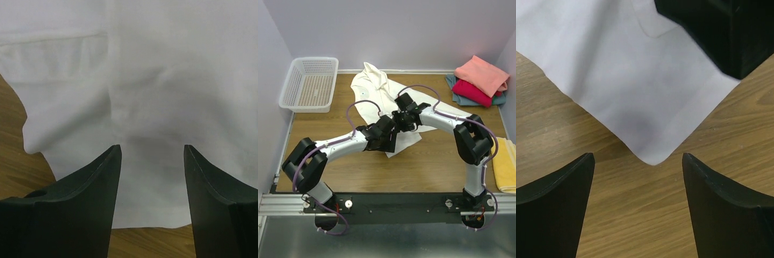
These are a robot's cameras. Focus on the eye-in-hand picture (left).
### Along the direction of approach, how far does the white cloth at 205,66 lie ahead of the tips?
Along the gripper's pointing direction, the white cloth at 205,66 lies ahead of the fingertips by 3.6 centimeters.

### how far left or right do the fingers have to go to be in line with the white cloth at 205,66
Taken left-right from the claw, the white cloth at 205,66 is located 3.5 centimeters to the right.

